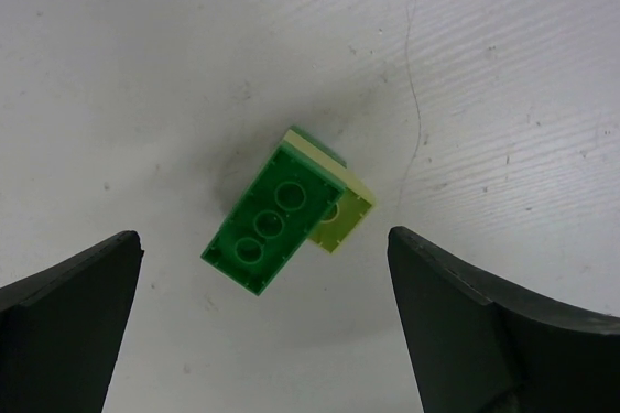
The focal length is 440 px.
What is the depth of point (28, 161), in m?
0.24
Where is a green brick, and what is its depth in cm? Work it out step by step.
Position in the image: (287, 200)
Endpoints: (241, 197), (303, 241)
Span in pixels = √((303 - 241)² + (241 - 197)²) = 76 px
Physical span ≈ 3.2 cm
Distance = focal length × physical span / span in pixels = 440 × 3.2 / 76 = 18.5 cm
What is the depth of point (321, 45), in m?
0.19
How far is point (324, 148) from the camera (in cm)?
20.5
